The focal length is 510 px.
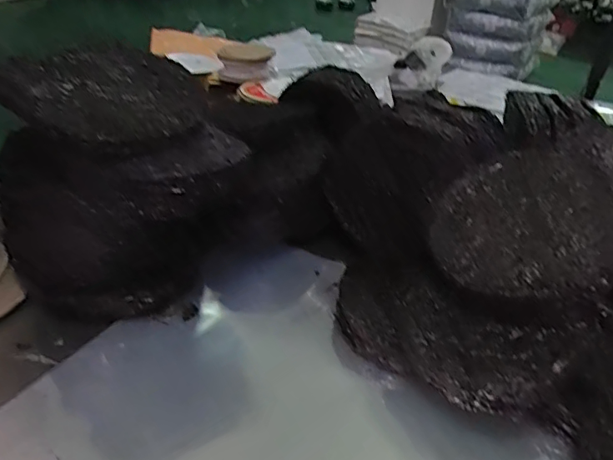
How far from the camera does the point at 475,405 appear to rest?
0.521m

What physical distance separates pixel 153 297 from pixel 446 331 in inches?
13.77

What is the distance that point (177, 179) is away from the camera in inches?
20.47

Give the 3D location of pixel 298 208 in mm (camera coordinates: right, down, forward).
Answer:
(-11, -32, 750)

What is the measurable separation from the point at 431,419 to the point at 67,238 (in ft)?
1.493

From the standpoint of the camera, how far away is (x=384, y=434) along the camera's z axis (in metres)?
0.543

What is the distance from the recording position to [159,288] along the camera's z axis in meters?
0.636

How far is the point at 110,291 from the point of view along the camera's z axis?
62.3 cm

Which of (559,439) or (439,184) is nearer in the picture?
(559,439)

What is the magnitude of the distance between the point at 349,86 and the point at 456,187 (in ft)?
1.032

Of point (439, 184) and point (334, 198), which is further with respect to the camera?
point (334, 198)

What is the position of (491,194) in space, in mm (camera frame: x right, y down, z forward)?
(226, -44, 611)

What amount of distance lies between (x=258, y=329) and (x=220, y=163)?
0.833ft

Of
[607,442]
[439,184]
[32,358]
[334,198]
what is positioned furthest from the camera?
[334,198]

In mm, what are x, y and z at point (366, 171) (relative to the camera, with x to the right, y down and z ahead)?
(87, -85, 735)

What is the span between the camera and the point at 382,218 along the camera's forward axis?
0.726m

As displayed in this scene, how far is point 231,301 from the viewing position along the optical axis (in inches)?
27.16

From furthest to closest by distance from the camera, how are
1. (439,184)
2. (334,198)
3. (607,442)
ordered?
1. (334,198)
2. (439,184)
3. (607,442)

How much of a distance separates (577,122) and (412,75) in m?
0.559

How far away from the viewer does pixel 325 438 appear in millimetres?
520

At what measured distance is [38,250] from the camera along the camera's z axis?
623mm

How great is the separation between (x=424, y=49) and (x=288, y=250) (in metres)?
0.757
